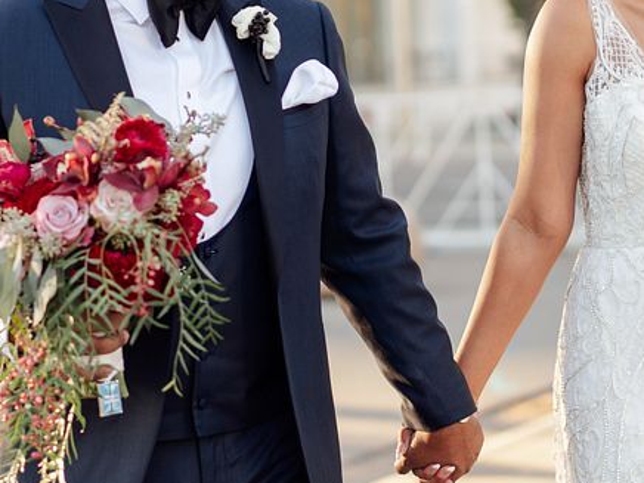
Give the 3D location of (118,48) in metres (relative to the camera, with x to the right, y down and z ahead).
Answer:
(-0.35, -0.33, 3.64)

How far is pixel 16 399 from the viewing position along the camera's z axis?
3297 millimetres

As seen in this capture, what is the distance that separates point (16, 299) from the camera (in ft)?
10.6

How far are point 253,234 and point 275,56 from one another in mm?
315

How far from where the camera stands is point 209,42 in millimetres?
3709

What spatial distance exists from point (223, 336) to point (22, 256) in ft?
1.55

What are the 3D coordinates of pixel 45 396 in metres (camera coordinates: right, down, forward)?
(-0.42, 0.24, 3.28)

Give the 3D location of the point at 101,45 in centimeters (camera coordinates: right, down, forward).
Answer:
(-38, -33, 362)

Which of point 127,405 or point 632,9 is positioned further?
point 632,9

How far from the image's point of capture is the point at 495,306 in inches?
170

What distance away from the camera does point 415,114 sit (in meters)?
23.9

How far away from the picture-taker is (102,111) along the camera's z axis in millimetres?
3561

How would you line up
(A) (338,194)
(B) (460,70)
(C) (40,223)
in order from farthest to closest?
(B) (460,70) → (A) (338,194) → (C) (40,223)

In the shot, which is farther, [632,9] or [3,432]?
[632,9]

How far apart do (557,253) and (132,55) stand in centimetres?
110

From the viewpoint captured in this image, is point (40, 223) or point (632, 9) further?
point (632, 9)

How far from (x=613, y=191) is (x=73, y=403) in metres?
1.37

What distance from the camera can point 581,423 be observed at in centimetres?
419

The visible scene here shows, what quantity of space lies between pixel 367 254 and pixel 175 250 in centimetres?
61

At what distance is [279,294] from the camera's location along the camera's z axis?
357cm

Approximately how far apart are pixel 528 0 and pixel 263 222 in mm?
35678

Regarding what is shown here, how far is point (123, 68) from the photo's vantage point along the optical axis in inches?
142

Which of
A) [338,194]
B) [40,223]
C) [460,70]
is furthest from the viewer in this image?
[460,70]
